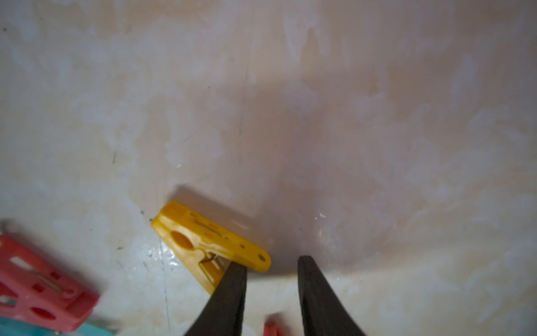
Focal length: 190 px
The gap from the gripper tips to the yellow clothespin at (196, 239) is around 4 centimeters.
